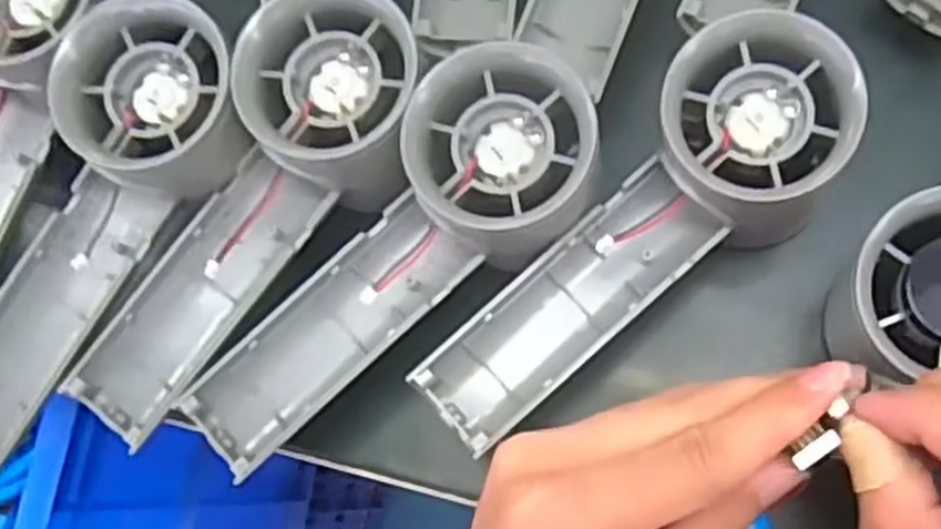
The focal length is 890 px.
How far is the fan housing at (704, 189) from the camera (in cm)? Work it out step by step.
Edges: (829, 29), (474, 457)
Actual size ≈ 16.8 cm
Size in pixels = √((829 - 474)² + (457 - 29)²) = 556 px
Distance = focal length · actual size / size in pixels = 890 · 16.8 / 556 = 26.9 cm
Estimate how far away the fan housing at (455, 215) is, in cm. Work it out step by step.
Edges: (179, 410), (584, 84)
Actual size ≈ 16.7 cm
Size in pixels = √((584 - 179)² + (410 - 84)²) = 520 px
Distance = focal length · actual size / size in pixels = 890 · 16.7 / 520 = 28.6 cm
